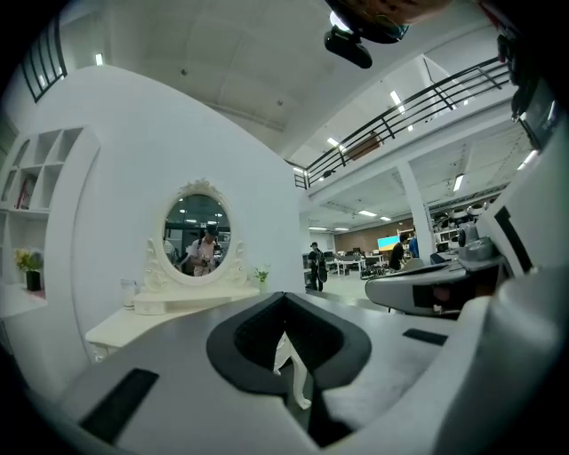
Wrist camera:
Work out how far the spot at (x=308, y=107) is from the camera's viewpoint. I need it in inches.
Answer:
137.8 in
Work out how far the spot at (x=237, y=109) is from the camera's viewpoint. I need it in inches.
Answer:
140.0 in
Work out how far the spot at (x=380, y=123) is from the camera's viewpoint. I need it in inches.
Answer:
86.7 in
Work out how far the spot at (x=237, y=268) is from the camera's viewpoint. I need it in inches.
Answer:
34.4 in
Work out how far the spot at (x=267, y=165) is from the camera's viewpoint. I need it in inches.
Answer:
49.9 in
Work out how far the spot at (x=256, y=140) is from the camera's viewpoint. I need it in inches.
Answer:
49.9 in
